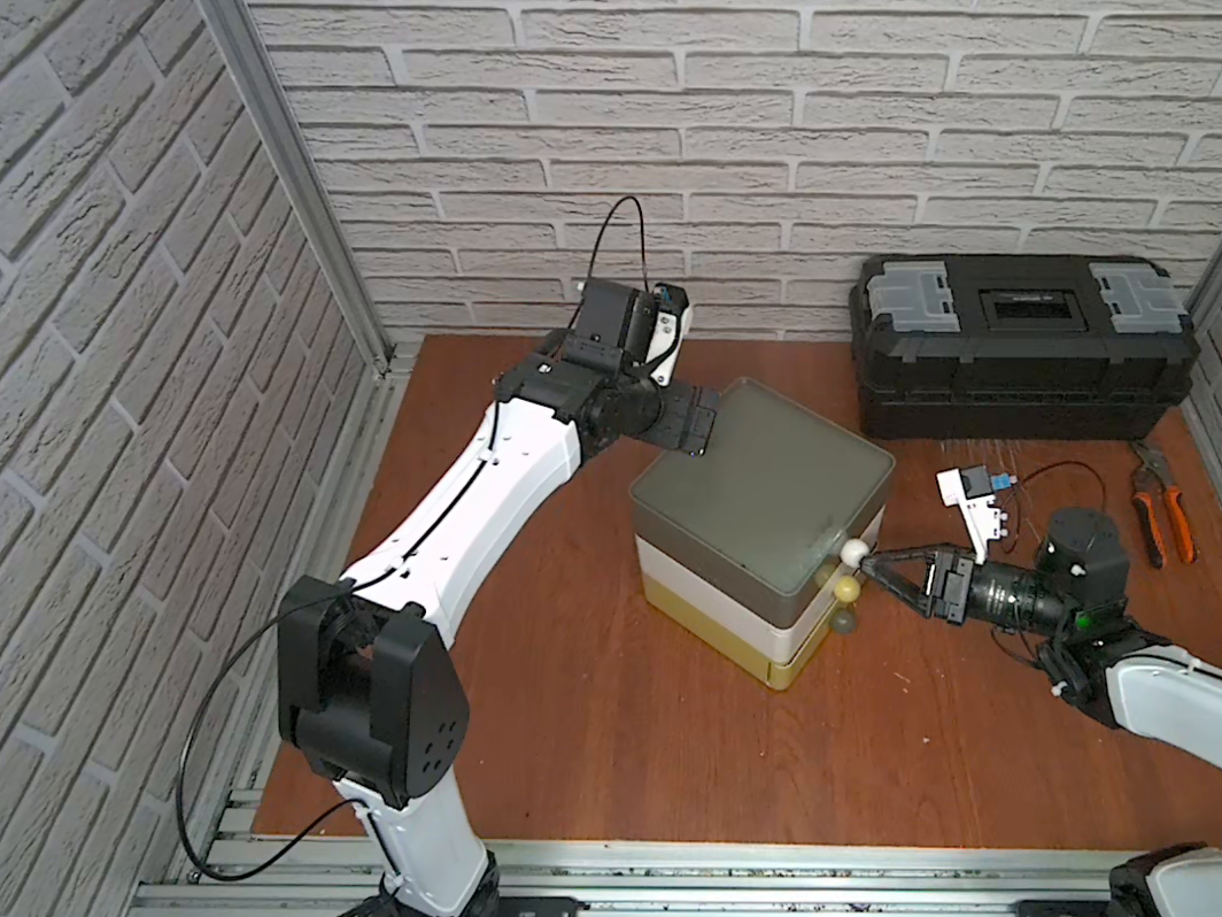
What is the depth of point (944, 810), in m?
0.833
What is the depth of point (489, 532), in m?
0.519
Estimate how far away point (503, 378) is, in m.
0.604
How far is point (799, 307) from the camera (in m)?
1.208
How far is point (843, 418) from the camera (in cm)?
115.3
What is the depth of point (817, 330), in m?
1.239
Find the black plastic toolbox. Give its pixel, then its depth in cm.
(1081, 307), 104.3 cm
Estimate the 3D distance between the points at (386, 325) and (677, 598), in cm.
66.4
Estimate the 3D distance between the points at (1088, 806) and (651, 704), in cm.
45.9
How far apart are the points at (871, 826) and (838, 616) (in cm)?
21.2
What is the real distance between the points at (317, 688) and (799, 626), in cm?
44.8
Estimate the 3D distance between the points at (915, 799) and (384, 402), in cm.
87.8
